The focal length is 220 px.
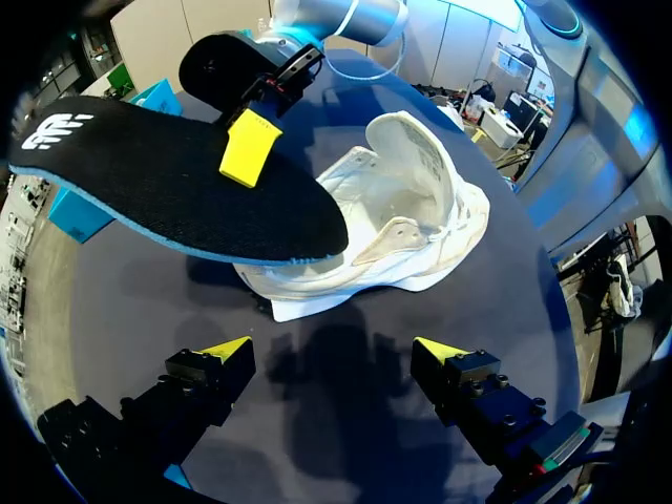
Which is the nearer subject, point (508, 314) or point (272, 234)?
point (272, 234)

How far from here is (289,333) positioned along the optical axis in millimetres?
217

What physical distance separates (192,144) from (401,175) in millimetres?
154

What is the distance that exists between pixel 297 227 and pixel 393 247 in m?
0.068

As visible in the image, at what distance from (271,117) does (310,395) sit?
23.7 cm

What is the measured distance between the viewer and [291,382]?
7.72 inches

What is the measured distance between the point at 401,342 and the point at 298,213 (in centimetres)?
17.0

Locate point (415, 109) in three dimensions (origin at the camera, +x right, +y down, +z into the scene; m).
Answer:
(0.179, -0.326, 0.388)

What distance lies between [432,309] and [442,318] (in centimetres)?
1.7

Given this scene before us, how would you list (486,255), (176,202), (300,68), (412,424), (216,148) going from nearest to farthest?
1. (176,202)
2. (216,148)
3. (300,68)
4. (412,424)
5. (486,255)

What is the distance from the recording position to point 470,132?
158.1cm

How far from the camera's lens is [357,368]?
20.2 cm

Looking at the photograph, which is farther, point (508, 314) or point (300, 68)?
point (508, 314)

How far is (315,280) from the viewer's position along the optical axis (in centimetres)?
15.1

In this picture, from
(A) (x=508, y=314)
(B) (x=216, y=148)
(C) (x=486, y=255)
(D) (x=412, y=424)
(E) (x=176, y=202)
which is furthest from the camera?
(C) (x=486, y=255)

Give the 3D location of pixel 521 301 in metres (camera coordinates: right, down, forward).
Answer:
(0.259, 0.062, 0.221)

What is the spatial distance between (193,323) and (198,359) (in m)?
0.191

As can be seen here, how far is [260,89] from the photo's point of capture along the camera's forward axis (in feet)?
0.384

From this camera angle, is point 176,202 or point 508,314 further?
point 508,314

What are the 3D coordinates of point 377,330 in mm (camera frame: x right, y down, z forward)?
(45, 75, 218)

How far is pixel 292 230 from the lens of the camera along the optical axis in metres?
0.115

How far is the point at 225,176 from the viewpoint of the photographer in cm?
9.5

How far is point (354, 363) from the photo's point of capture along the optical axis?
20.4 cm
